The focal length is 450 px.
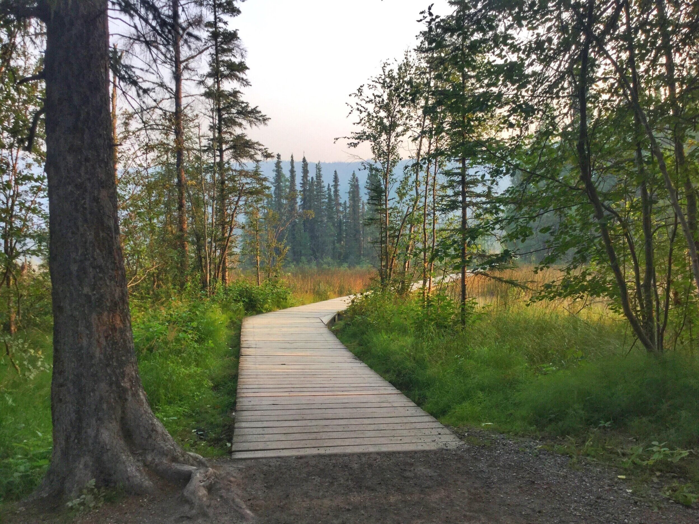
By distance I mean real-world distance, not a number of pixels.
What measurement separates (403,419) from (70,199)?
3340mm

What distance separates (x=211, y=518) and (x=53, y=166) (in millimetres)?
2166

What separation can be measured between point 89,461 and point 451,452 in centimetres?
254

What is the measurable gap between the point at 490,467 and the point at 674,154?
340 centimetres

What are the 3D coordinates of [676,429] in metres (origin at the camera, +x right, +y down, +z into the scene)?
(2.50, 1.28, 3.42)

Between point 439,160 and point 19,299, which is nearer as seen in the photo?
point 19,299

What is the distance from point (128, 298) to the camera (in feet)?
8.81

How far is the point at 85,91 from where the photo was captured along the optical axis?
2622 mm

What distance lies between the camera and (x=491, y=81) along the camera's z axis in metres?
4.05

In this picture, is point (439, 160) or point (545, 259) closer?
point (545, 259)

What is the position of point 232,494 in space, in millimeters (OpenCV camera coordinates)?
(-711, 1414, 2727)

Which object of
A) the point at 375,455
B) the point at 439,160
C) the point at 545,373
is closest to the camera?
the point at 375,455

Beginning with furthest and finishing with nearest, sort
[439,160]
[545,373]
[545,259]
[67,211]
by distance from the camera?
[439,160] > [545,373] > [545,259] > [67,211]

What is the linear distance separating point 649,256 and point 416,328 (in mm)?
4186

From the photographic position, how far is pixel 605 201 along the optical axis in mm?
4257

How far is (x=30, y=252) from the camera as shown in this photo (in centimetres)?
475

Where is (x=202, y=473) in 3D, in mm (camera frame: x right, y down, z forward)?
(-907, 1305, 2770)

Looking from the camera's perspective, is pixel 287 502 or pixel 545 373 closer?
pixel 287 502

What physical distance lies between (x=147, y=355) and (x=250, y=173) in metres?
7.71

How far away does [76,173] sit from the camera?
258 centimetres

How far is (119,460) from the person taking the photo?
2.62 m

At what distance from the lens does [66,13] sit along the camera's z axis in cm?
261

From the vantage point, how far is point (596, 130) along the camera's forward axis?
165 inches
